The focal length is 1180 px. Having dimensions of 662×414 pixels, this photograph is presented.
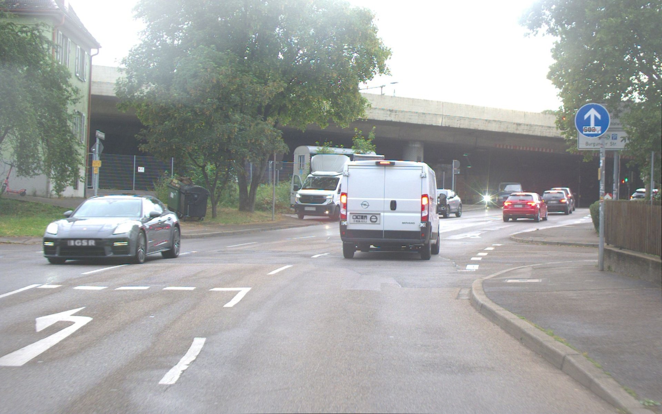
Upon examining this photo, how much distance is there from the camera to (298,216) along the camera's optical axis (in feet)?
187

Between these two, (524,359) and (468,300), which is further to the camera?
(468,300)

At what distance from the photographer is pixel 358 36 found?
5162 cm

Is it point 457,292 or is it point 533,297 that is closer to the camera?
point 533,297

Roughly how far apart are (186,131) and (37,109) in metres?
10.6

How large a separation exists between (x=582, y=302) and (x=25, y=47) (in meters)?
28.8

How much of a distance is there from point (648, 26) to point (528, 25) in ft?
14.1

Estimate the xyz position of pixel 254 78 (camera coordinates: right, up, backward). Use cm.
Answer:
(-304, 505, -4837)

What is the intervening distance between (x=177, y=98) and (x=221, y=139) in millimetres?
2866

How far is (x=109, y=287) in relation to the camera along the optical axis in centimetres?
1871

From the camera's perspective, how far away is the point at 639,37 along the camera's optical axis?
37945mm

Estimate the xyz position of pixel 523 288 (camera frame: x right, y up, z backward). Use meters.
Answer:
(2.92, -1.28, -17.71)

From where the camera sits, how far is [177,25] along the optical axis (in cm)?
5160

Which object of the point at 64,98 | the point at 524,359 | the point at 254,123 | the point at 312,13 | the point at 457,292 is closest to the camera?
the point at 524,359

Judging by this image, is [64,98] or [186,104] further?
[186,104]

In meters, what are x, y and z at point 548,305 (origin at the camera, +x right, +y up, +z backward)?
(2.84, -1.32, -15.25)

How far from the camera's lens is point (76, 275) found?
69.1 ft

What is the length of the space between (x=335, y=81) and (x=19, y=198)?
1499 centimetres

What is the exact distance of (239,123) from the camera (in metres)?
47.7

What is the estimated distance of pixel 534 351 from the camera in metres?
11.8

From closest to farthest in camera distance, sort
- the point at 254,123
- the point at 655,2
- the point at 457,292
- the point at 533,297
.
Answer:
the point at 533,297
the point at 457,292
the point at 655,2
the point at 254,123

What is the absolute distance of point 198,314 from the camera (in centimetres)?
1491

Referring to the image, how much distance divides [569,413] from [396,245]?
17.8m
